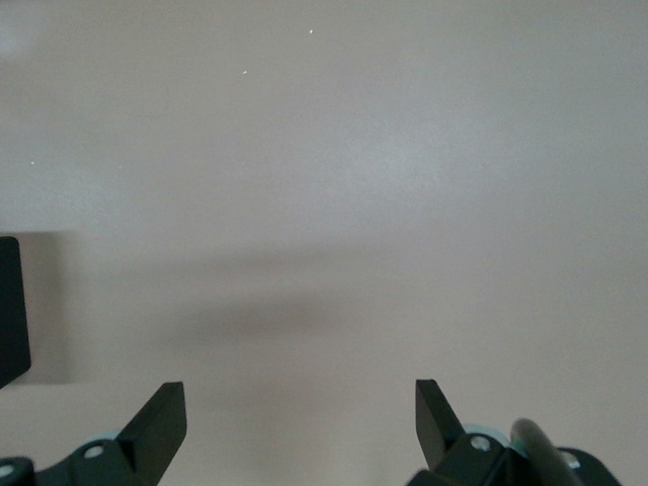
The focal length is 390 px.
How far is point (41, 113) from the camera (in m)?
0.59
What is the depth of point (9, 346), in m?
0.59
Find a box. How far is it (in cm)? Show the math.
Pixel: (11, 303)
Opposite edges: (15, 238), (15, 379)
Size in pixels = 379 − 238 = 141 px
Physical size ≈ 22.0 cm
Depth = focal length × physical size / size in pixels = 390 × 22.0 / 141 = 60.9 cm
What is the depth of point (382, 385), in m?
0.63
